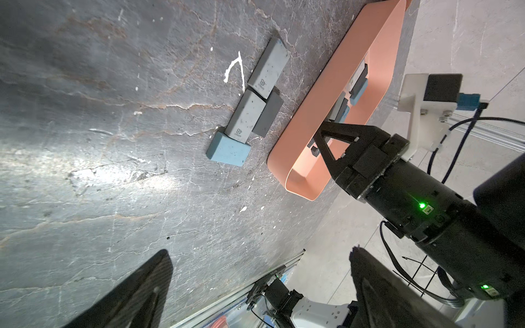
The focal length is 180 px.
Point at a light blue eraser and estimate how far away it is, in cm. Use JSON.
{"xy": [227, 151], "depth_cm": 17.6}
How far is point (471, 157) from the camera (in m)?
0.672
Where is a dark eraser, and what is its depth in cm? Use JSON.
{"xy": [274, 103], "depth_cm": 19.3}
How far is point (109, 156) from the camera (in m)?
0.118
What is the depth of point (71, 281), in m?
0.139
